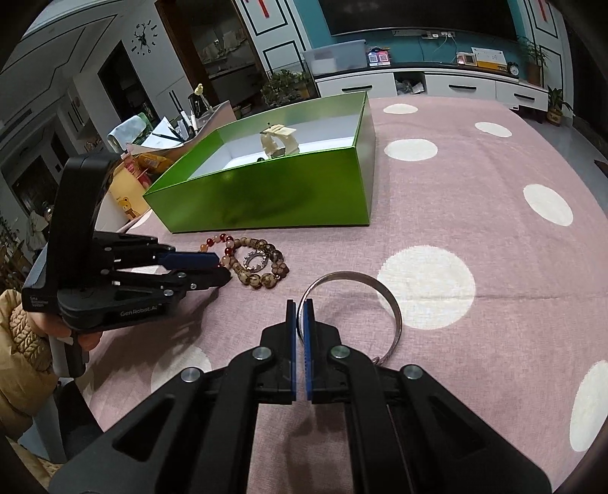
- Work out whether the green box at x=289, y=194 or the yellow bear carton at x=127, y=205 is the more distant one.
= yellow bear carton
- Work out whether the point at x=222, y=137 or the point at x=230, y=77 is the more distant one.
= point at x=230, y=77
- Work out whether the point at x=192, y=222 or the point at x=359, y=298 is the more distant one.
= point at x=192, y=222
